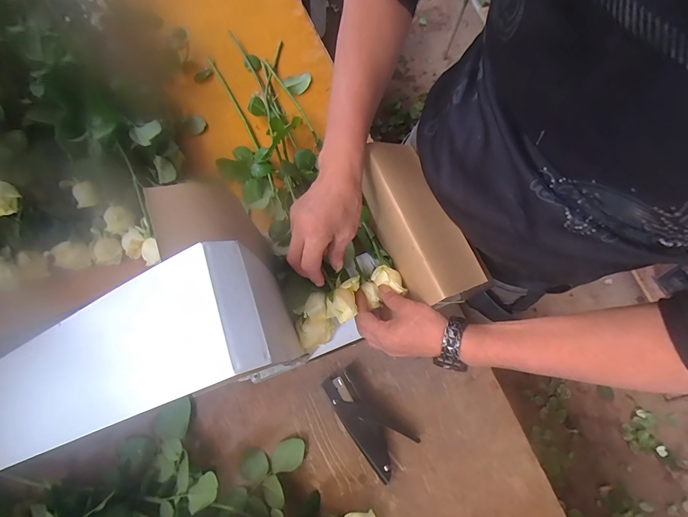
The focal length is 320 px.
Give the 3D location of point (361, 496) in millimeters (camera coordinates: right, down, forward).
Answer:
(24, 329, 445)

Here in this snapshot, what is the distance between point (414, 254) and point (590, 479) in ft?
4.151

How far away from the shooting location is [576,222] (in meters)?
0.262

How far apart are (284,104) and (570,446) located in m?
1.377

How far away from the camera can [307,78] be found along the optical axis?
64.8 centimetres

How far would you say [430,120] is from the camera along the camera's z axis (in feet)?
1.365

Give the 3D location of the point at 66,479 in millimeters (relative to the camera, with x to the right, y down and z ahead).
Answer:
(-374, 297, 434)

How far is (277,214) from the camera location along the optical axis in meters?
0.538

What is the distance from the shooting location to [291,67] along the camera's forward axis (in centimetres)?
65.2

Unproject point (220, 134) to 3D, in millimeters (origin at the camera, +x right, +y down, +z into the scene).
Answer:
(-229, -229, 594)

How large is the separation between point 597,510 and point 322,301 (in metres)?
1.304

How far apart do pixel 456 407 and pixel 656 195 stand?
389mm

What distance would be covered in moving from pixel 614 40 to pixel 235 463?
1.875ft

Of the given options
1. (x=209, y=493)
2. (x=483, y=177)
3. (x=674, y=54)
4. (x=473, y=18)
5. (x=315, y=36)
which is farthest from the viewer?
(x=473, y=18)

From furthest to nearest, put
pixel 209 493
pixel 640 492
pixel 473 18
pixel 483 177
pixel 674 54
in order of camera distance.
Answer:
pixel 473 18 → pixel 640 492 → pixel 209 493 → pixel 483 177 → pixel 674 54

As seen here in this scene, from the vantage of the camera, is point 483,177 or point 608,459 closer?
point 483,177

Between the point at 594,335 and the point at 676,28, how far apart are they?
25.7 centimetres

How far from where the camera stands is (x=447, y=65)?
1.642 meters

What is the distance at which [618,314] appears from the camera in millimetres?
318

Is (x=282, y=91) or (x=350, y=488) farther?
(x=282, y=91)

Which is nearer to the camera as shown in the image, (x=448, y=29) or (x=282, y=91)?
(x=282, y=91)

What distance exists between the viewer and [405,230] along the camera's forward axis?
0.380 m

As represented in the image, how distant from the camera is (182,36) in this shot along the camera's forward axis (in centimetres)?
64.4
